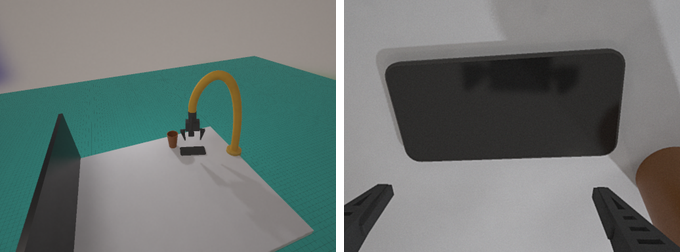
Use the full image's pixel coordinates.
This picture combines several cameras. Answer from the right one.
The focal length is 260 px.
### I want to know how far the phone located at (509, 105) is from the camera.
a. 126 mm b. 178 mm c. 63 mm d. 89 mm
b.

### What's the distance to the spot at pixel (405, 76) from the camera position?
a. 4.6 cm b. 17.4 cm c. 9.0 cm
b.

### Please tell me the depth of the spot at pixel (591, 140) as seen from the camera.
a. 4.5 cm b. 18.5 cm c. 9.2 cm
b.

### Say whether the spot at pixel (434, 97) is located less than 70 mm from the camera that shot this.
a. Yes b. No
b.

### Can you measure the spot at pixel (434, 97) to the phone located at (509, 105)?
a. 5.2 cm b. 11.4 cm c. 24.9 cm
a.

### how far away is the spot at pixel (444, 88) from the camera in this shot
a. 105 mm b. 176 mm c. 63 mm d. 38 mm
b.

